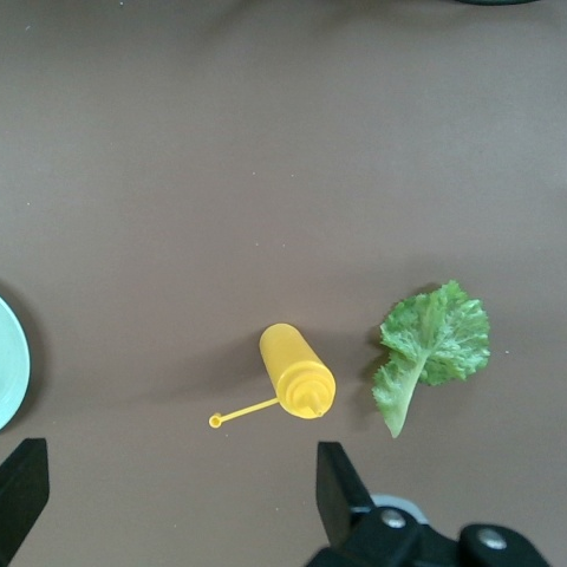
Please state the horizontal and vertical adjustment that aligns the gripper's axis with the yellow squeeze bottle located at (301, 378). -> right by 8.0 centimeters, down by 3.7 centimeters
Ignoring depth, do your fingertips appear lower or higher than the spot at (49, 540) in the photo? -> higher
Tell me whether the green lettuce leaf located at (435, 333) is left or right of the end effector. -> right
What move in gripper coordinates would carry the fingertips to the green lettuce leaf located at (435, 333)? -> right by 24.8 centimeters, down by 2.9 centimeters, forward by 32.1 centimeters
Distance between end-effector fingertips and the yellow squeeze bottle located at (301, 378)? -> about 21.5 centimeters
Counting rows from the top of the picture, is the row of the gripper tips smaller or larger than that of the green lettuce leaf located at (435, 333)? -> larger
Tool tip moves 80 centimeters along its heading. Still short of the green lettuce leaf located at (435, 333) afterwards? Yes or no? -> no
